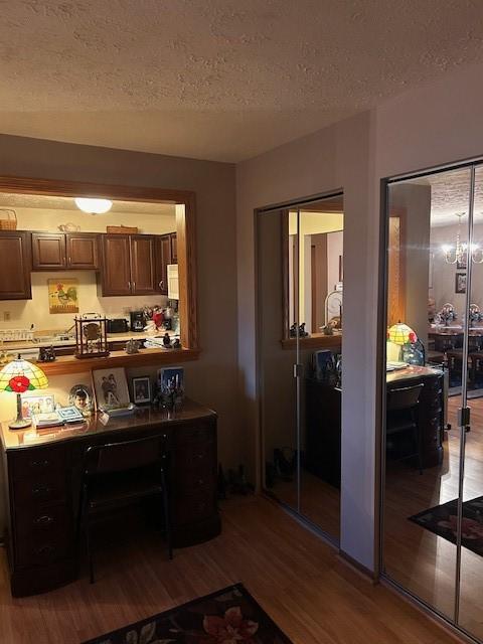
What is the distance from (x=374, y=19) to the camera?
1.59m

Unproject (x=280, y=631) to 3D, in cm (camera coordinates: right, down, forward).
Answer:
(19, 149, 230)

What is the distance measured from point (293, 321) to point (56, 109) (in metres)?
1.92

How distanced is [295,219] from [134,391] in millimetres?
1619

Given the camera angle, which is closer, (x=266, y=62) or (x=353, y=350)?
(x=266, y=62)

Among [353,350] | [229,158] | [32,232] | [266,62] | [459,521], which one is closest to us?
[266,62]

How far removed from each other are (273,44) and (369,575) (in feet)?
8.73

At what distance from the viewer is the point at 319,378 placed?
3.23m

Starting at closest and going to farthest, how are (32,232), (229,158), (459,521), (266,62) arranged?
1. (266,62)
2. (459,521)
3. (229,158)
4. (32,232)

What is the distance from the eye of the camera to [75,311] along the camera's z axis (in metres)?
6.11

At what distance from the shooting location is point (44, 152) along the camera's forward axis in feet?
9.71

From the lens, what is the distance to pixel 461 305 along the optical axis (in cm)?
217

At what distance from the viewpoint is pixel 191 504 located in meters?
3.04

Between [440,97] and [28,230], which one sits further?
[28,230]

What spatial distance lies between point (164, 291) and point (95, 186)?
3.15 metres

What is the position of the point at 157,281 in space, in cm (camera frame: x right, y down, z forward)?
(-109, -53, 619)

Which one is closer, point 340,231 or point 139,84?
point 139,84

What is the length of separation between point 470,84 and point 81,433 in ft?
8.49

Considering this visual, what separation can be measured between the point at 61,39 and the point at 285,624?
8.89 ft

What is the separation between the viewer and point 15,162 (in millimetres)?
2877

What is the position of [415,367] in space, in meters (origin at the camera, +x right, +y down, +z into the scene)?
(0.92, 0.24, 2.53)

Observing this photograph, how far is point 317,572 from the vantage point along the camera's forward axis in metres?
2.75

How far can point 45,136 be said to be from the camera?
9.45 ft
